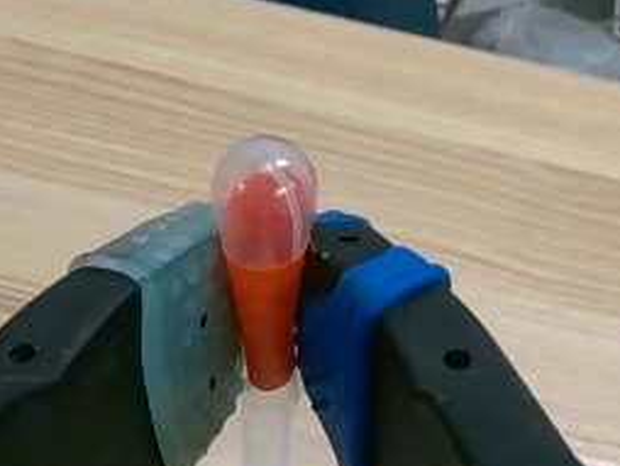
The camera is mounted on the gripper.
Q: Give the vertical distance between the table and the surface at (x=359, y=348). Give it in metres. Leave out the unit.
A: 0.177
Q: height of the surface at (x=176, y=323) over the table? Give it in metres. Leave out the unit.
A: 0.170
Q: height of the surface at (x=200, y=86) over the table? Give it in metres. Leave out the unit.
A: 0.000
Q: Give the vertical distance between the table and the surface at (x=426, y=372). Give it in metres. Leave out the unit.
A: 0.186
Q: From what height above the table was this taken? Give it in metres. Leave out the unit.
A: 0.253
